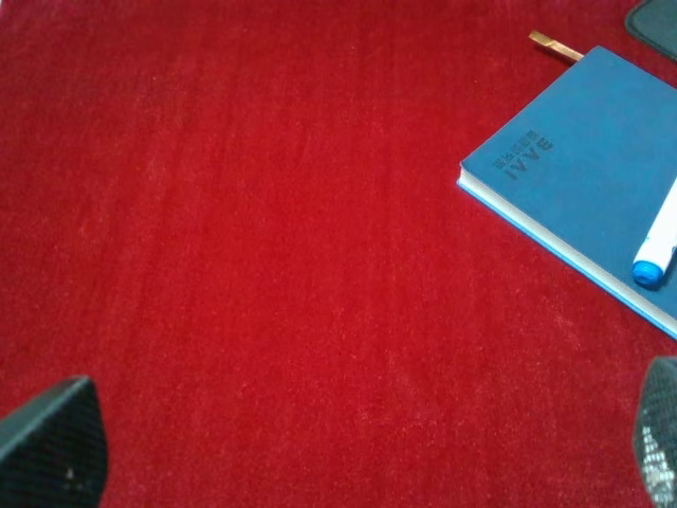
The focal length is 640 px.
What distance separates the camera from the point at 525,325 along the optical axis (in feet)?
1.200

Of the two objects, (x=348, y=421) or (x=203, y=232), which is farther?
(x=203, y=232)

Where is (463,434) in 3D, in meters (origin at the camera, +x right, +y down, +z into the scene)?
(0.062, 0.092, 0.336)

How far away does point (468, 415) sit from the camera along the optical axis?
1.119 feet

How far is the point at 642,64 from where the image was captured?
46.6 cm

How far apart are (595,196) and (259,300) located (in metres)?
0.210

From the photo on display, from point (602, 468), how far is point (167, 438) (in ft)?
0.250

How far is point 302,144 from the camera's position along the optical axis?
1.438 feet

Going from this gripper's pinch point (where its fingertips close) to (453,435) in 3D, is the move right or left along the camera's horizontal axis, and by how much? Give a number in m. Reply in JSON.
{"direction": "right", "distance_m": 0.053}

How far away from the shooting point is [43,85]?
0.472m

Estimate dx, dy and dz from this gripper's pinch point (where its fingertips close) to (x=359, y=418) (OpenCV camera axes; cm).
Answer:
(0.4, 5.5, 21.8)

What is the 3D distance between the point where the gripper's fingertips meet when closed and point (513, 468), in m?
0.232

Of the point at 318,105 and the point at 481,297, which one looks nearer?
the point at 481,297

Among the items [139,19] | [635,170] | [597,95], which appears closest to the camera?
[635,170]

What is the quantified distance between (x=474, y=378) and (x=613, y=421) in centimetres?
25.3

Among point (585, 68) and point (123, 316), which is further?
point (585, 68)

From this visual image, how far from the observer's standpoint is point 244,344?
14.36 inches

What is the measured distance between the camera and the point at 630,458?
98 millimetres

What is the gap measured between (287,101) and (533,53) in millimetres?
184

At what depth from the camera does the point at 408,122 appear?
1.462 feet

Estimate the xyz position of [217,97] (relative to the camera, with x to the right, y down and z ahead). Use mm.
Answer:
(-92, -115, 462)

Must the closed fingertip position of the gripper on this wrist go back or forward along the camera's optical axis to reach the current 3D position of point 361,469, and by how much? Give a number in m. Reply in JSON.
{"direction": "forward", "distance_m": 0.205}

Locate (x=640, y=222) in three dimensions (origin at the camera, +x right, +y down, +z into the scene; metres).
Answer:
(0.172, -0.021, 0.377)

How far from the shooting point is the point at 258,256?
394 millimetres

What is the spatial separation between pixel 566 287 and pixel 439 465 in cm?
13.0

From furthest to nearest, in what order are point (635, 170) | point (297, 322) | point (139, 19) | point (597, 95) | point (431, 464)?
point (139, 19)
point (597, 95)
point (635, 170)
point (297, 322)
point (431, 464)

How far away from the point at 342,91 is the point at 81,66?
19.6 centimetres
